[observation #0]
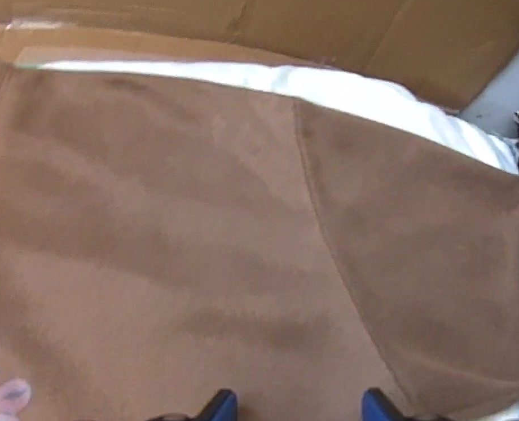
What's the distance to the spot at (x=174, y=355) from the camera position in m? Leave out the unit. 0.173
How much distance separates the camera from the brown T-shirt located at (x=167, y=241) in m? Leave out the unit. 0.204
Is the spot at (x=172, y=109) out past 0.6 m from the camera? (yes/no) no
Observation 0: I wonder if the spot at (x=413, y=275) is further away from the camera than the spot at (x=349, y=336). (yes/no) yes
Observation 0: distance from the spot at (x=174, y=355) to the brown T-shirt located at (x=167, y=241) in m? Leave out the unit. 0.056
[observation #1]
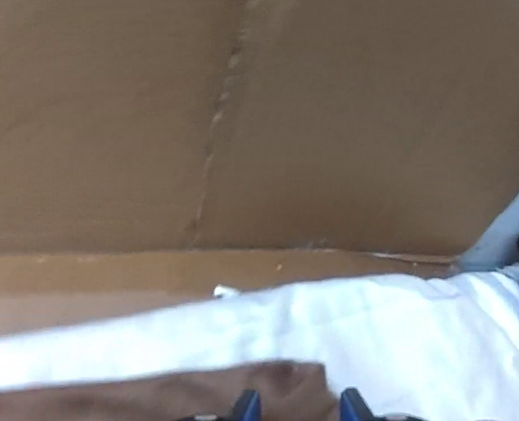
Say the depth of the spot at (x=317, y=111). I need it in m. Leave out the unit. 0.241
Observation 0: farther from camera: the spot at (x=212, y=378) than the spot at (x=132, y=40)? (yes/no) no
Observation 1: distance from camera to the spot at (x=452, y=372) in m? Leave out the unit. 0.220
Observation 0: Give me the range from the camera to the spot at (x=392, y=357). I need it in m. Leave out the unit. 0.198
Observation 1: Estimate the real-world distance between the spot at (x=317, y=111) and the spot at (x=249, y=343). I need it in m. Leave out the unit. 0.139
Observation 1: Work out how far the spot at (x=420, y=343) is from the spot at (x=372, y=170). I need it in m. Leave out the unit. 0.121
